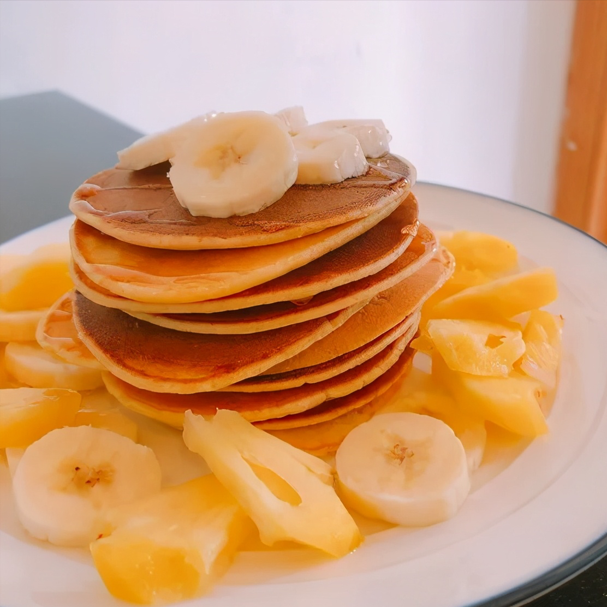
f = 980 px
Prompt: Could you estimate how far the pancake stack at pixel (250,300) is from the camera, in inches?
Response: Somewhere near 9.5 in.

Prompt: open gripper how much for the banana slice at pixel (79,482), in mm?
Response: About 36 mm.

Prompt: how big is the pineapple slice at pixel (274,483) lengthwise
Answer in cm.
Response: 5.1 cm, roughly.

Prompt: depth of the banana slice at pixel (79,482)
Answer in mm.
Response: About 239 mm from the camera.

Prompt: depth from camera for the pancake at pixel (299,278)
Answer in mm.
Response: Roughly 247 mm.

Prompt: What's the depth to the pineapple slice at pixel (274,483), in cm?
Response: The depth is 23.4 cm.

